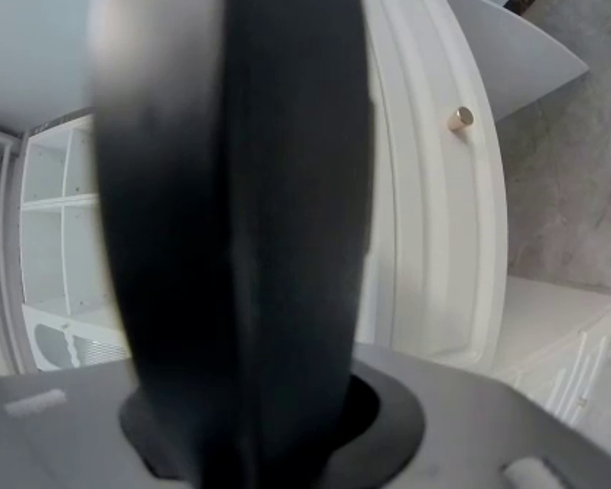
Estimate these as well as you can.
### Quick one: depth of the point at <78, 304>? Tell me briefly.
It's roughly 53.7 centimeters from the lens.

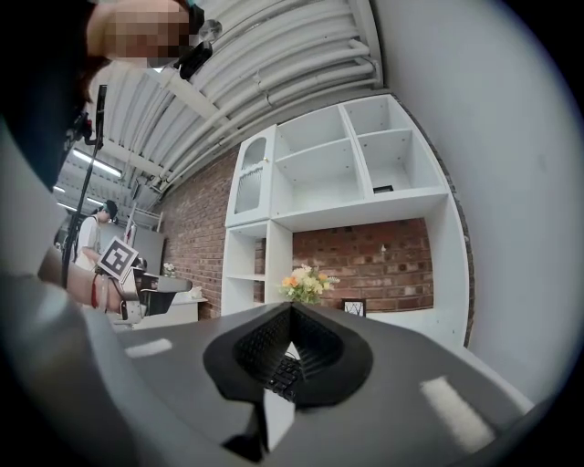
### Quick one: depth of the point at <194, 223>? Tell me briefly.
It's roughly 149.5 centimeters from the lens.

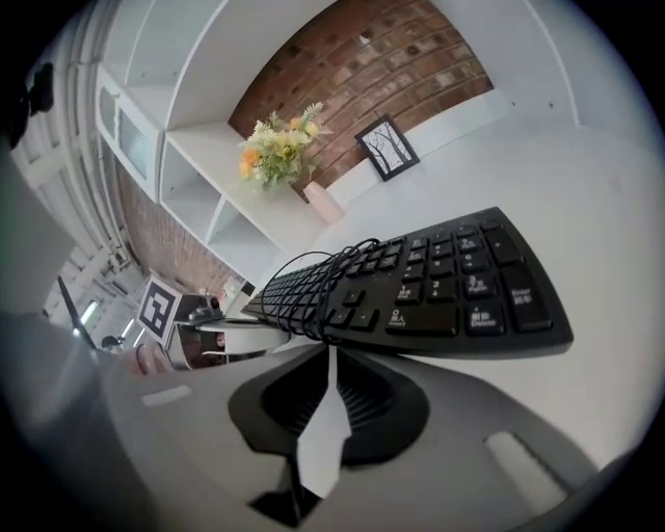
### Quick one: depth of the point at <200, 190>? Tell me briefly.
It's roughly 47.3 centimeters from the lens.

